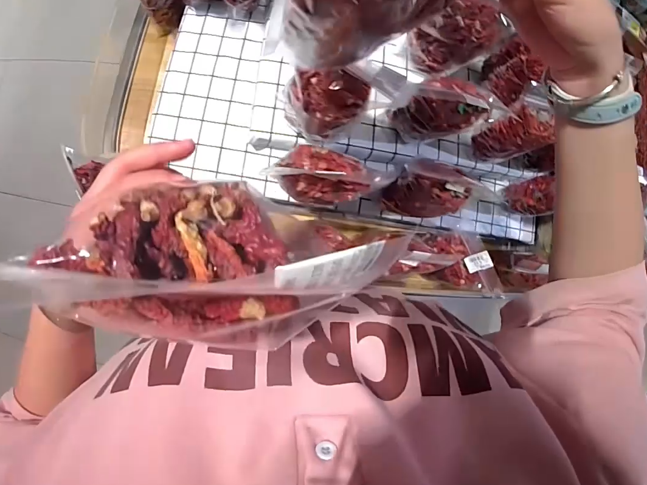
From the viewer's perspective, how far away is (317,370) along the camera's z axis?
207 millimetres

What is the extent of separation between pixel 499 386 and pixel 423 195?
297 millimetres

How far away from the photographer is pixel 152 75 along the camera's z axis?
609 millimetres

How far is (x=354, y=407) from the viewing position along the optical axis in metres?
0.19

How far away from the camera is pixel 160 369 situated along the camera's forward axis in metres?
0.20

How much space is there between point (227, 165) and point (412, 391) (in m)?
0.46

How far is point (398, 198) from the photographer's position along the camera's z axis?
0.53 m

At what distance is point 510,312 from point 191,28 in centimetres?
63.2

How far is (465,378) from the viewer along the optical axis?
0.713 feet

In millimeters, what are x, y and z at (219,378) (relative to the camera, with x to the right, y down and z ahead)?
(-59, 81, 204)

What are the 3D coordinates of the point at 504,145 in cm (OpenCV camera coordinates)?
(28.7, -14.4, 52.6)

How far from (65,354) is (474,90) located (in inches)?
19.99

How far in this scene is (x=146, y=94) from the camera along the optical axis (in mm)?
611

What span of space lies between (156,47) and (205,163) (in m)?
0.29

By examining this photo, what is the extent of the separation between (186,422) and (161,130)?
1.616 feet

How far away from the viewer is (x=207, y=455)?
6.38 inches

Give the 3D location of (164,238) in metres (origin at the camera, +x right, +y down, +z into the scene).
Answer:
(-0.057, -0.001, 0.127)

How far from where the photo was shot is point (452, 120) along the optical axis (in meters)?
0.43
